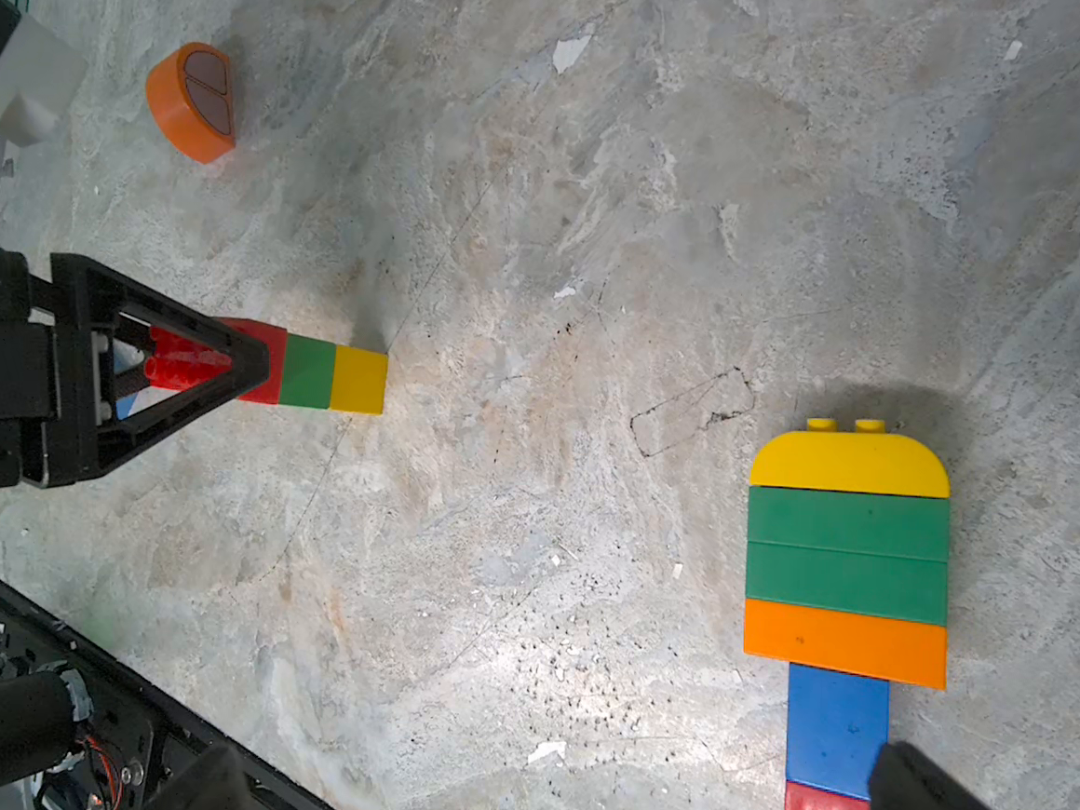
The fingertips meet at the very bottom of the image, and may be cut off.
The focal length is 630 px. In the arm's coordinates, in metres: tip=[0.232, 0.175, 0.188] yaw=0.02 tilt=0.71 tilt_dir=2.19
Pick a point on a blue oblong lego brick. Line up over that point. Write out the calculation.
Blue oblong lego brick: at (837, 733)
Spot straight below the gripper: (743, 602)
Error right in the picture: about 0.035 m
Error up in the picture: about -0.036 m
Picture right, in the arm's axes = (cos(yaw), sin(yaw)) = (cos(0.02), sin(0.02)) = (1.000, 0.020)
Picture up, in the arm's axes = (-sin(yaw), cos(yaw)) = (-0.020, 1.000)
Move = error right * picture right + error up * picture up = 0.035 * (1.000, 0.020) + (-0.036) * (-0.020, 1.000) = (0.036, -0.035) m
Target = tip + move = (0.232, 0.175) + (0.036, -0.035) = (0.268, 0.140) m
Length of the move = sqrt(0.036^2 + (-0.035)^2) = 0.050 m
Lined up before the move (within 0.02 m)? 0.050 >= 0.02, so no
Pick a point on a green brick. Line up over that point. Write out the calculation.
Green brick: at (818, 519)
Spot straight below the gripper: (743, 602)
Error right in the picture: about 0.032 m
Error up in the picture: about 0.033 m
Picture right, in the arm's axes = (cos(yaw), sin(yaw)) = (cos(0.02), sin(0.02)) = (1.000, 0.020)
Picture up, in the arm's axes = (-sin(yaw), cos(yaw)) = (-0.020, 1.000)
Move = error right * picture right + error up * picture up = 0.032 * (1.000, 0.020) + 0.033 * (-0.020, 1.000) = (0.031, 0.034) m
Target = tip + move = (0.232, 0.175) + (0.031, 0.034) = (0.263, 0.209) m
Length of the move = sqrt(0.031^2 + 0.034^2) = 0.046 m
Lined up before the move (within 0.02 m)? 0.046 >= 0.02, so no
